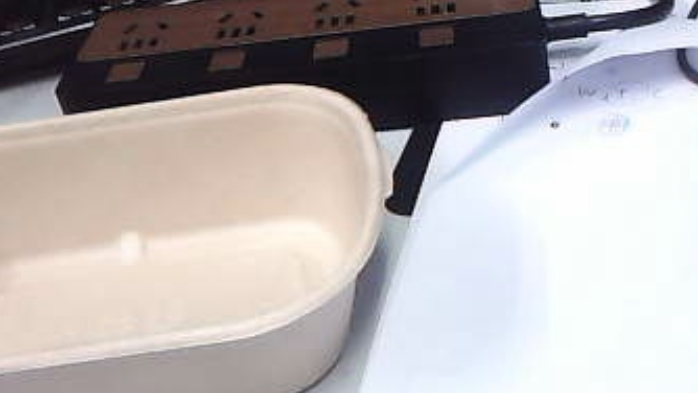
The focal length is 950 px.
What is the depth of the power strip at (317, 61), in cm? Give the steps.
Real size: about 19.3 cm
Endpoints: (59, 95), (546, 31)
Size in the image = sqrt((546 - 59)^2 + (95 - 31)^2) = 491 px
Depth = focal length * real size / size in the image = 950 * 19.3 / 491 = 37.3 cm
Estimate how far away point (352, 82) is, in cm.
36.7
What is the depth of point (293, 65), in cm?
36.7
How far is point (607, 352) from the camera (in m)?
0.270
